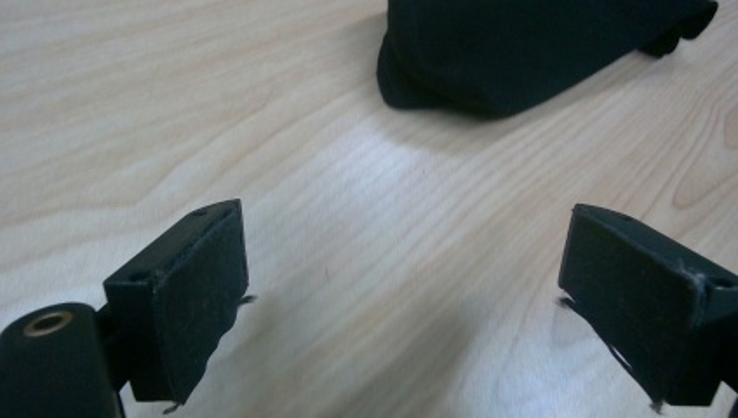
Input: Taking depth into account, what's the distance between the surface at (557, 133) and the surface at (556, 368) in mm? Just the number.
Output: 101
Input: How far is the surface at (556, 368) from where the picture was taken in mm? Just the number.
Output: 115
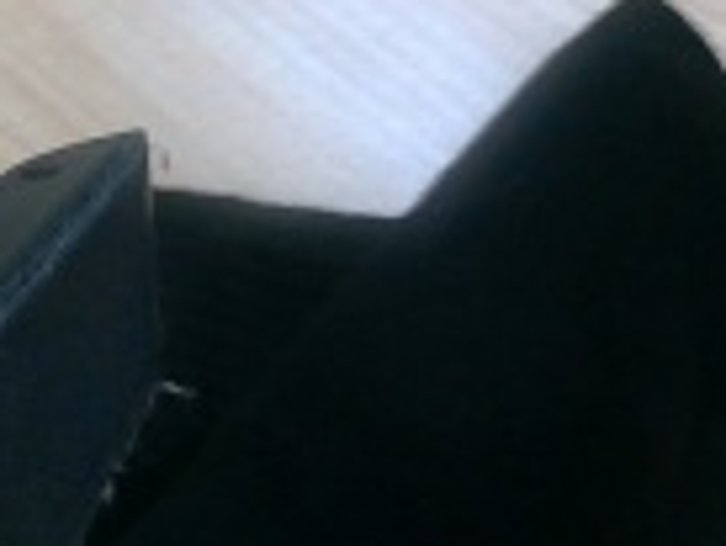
Input: Taking depth into account, what's the distance between the surface at (251, 516) and the surface at (389, 119) in mm? Just the number.
Output: 71
Input: How far is the surface at (119, 124) from where the picture was taken in mm? Just the number.
Output: 191
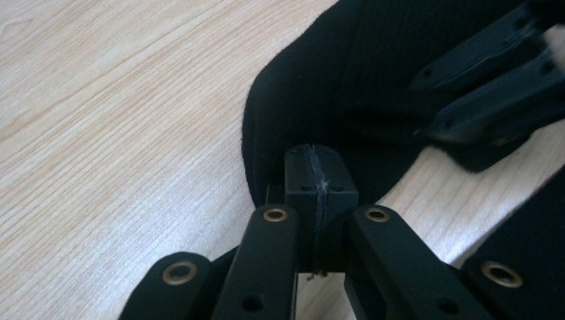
Input: Taking depth into account, what's the distance between the surface at (45, 14) and the surface at (53, 114) in mm? Just the number.
Output: 70
Input: How far is the surface at (467, 172) from where the picture was taken in mm? Just the number.
Output: 112
